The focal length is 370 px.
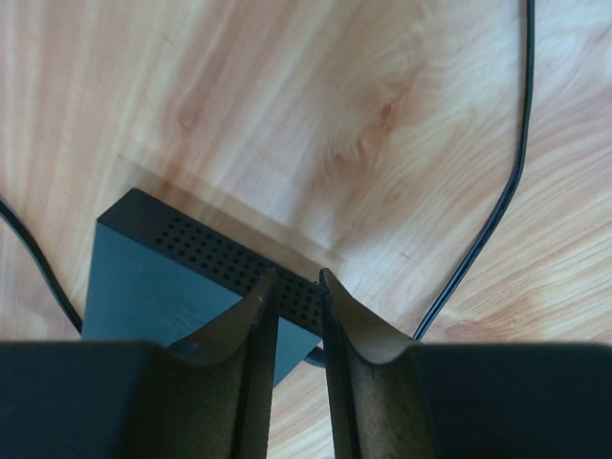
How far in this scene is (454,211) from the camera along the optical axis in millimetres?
130

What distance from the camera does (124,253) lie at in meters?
0.147

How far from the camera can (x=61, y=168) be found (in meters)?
0.162

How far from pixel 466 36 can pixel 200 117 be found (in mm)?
88

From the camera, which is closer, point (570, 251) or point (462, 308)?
point (570, 251)

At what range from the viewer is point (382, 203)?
135 mm

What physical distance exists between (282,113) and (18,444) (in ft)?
0.365

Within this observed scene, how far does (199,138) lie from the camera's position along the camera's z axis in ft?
0.449

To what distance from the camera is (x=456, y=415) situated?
0.030 metres

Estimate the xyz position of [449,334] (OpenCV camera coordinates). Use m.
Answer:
(0.066, 0.048, 0.165)

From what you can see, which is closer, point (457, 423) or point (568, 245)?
point (457, 423)

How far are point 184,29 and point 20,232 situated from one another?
0.499ft

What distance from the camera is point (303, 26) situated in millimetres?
107

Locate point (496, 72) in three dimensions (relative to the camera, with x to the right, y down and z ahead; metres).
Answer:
(0.054, -0.043, 0.102)

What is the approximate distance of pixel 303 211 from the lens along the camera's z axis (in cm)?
14.5

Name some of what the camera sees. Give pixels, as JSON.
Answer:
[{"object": "black cable", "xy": [497, 211]}]

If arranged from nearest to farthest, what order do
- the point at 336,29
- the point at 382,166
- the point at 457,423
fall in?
the point at 457,423 < the point at 336,29 < the point at 382,166

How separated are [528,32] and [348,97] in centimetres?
5.0
